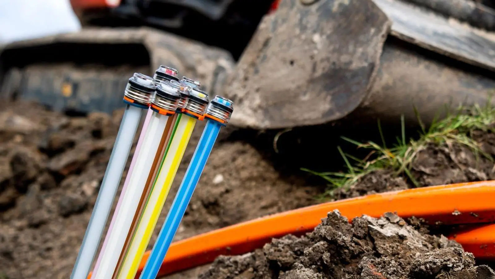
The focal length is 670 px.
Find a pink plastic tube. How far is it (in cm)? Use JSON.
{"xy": [125, 185], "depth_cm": 43.9}
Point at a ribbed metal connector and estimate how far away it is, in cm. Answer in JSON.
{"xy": [140, 90], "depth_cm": 42.8}
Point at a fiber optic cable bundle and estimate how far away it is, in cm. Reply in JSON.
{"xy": [157, 78], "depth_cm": 45.4}
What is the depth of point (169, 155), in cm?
44.5
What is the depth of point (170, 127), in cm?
45.1
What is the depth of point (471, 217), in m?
0.492
